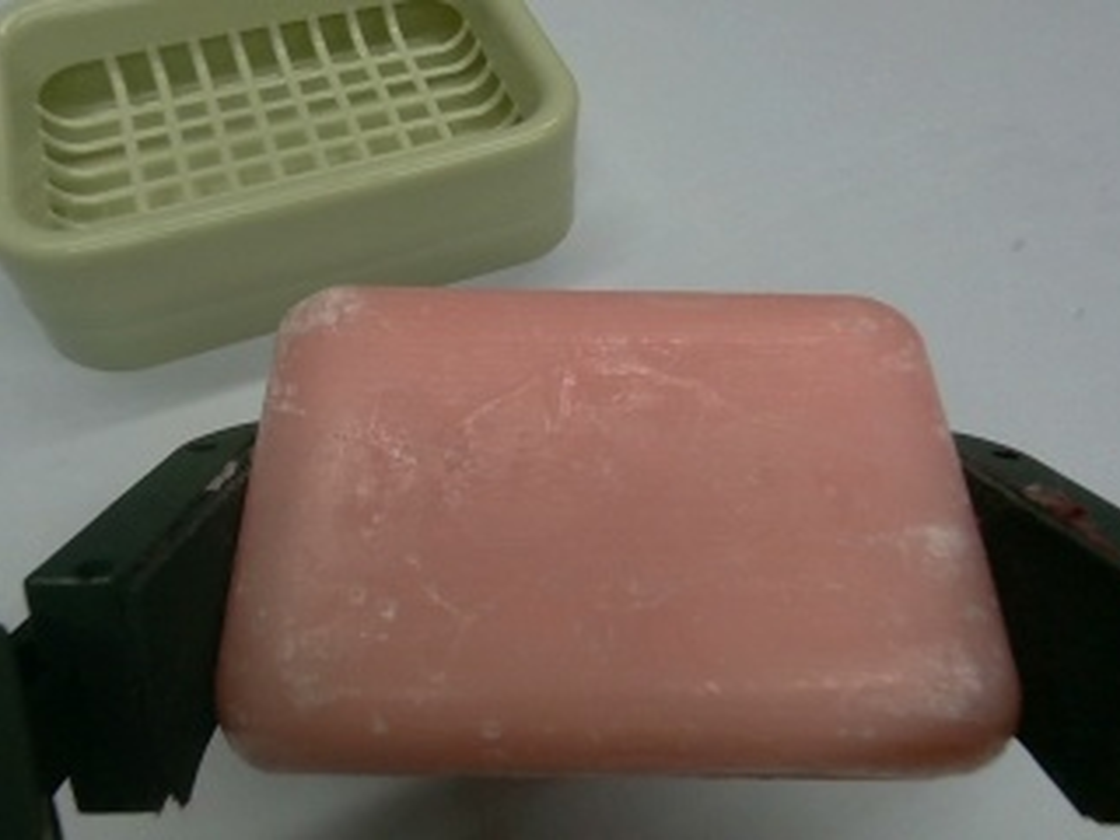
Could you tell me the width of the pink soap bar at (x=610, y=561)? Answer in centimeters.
4.8
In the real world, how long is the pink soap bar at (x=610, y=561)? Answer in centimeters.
7.1
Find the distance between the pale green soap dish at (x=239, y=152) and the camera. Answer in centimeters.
17.5
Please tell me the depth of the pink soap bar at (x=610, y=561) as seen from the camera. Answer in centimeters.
7.0
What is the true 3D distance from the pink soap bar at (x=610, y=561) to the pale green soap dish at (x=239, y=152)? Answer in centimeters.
14.8
